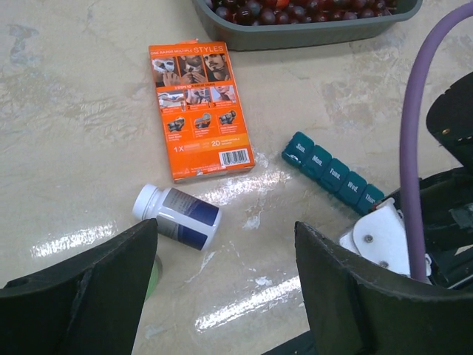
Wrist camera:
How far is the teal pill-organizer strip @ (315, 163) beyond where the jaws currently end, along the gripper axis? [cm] approx. 17.8 cm
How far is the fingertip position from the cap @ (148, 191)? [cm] approx. 17.1 cm
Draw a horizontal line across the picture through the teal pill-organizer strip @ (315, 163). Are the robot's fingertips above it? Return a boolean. false
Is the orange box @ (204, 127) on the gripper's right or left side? left
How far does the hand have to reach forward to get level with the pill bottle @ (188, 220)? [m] approx. 0.082 m
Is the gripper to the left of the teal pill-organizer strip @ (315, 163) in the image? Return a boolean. true
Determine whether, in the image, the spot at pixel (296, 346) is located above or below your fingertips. below
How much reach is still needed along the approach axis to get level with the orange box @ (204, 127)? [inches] approx. 7.7 in
